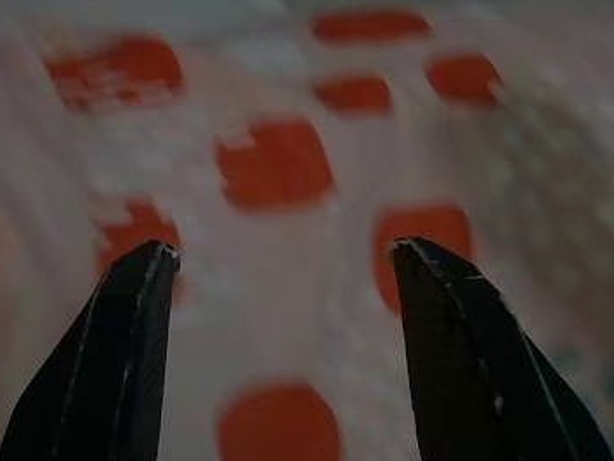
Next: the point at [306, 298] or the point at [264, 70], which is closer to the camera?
point at [306, 298]
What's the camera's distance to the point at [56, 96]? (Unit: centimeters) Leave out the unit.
28.2
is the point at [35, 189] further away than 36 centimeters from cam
no
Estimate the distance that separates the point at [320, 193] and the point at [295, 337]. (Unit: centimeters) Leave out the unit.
6.7
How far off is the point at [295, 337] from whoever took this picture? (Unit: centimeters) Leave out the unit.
25.9
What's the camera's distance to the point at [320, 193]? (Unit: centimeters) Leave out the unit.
29.7
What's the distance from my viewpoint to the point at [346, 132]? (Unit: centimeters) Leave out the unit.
31.9
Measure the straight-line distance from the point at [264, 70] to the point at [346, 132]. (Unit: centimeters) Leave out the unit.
5.6
